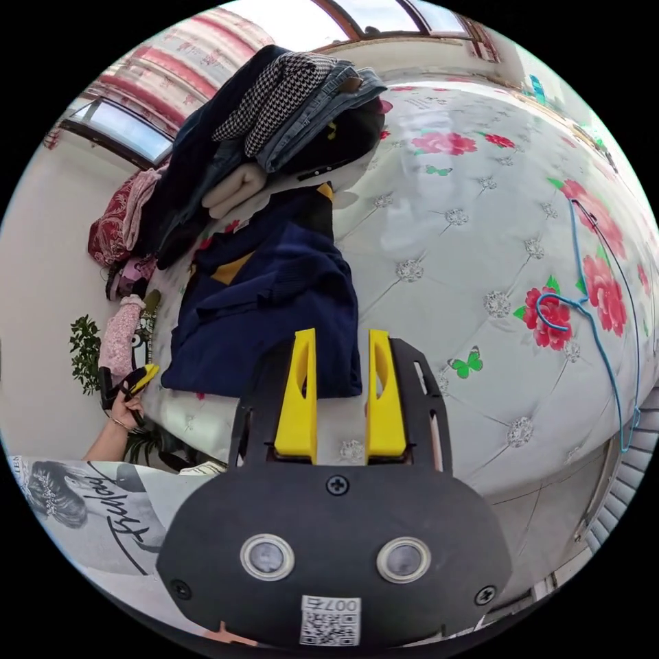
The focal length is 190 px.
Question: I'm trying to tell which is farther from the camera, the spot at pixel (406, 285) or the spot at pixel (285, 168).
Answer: That would be the spot at pixel (285, 168).

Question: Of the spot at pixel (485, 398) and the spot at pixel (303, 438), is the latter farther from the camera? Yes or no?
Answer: No

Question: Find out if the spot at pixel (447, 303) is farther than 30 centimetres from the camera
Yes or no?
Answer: No

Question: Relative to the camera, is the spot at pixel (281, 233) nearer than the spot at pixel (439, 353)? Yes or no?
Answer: No

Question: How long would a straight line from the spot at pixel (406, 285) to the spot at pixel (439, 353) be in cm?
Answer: Close to 8.7 centimetres.

